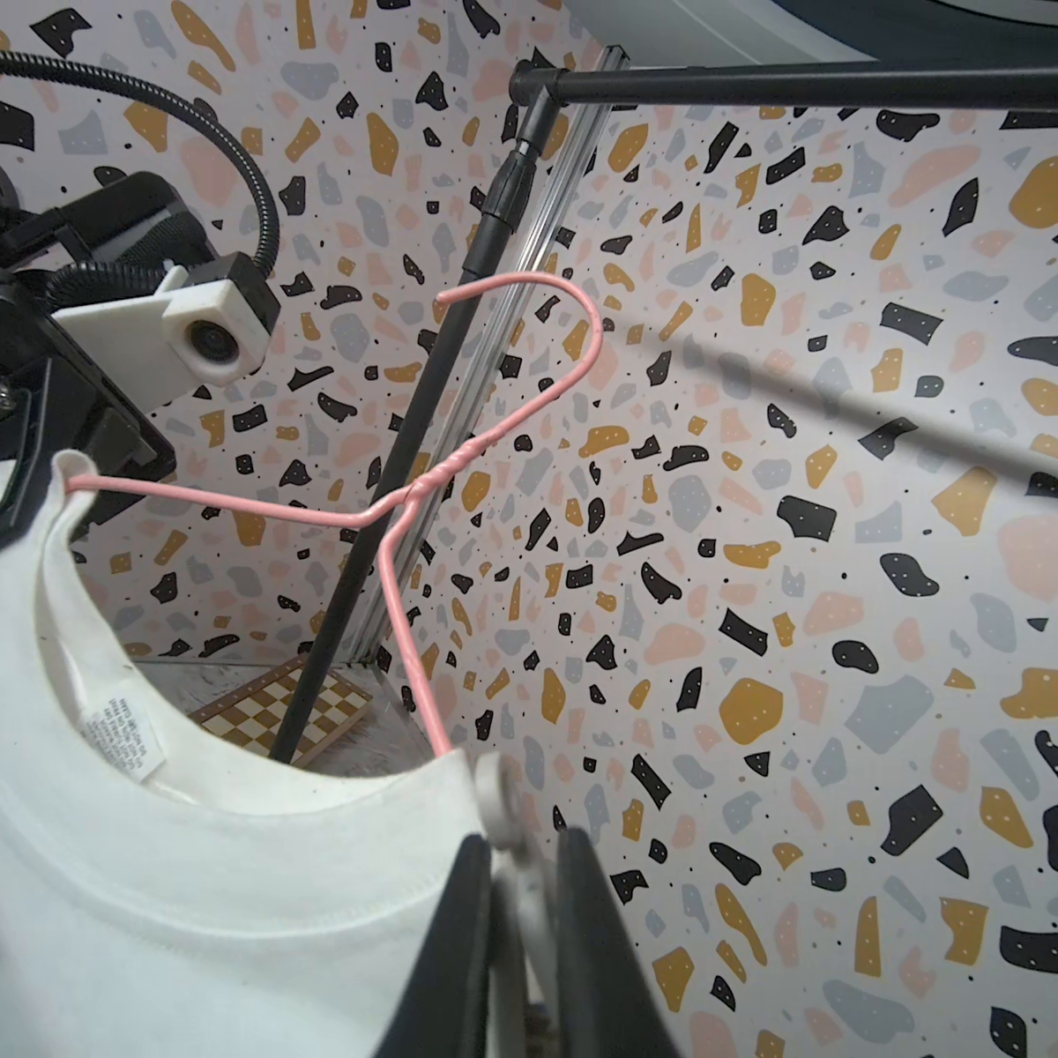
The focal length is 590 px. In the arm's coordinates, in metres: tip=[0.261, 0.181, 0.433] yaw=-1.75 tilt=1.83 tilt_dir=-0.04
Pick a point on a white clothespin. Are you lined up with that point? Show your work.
White clothespin: at (499, 796)
Going straight down, the gripper lands at: (529, 863)
Offset right in the image: about -0.008 m
Offset up in the image: about 0.004 m
Image right, in the arm's axes = (cos(yaw), sin(yaw)) = (cos(-1.75), sin(-1.75)) = (-0.178, -0.984)
Image up, in the arm's axes = (-sin(yaw), cos(yaw)) = (0.984, -0.178)
Move = offset right * image right + offset up * image up = -0.008 * (-0.178, -0.984) + 0.004 * (0.984, -0.178) = (0.005, 0.007) m
New position = tip + move = (0.261, 0.181) + (0.005, 0.007) = (0.266, 0.188) m
Distance to move = sqrt(0.005^2 + 0.007^2) = 0.009 m
Lined up (within 0.02 m)? 0.009 < 0.02, so yes
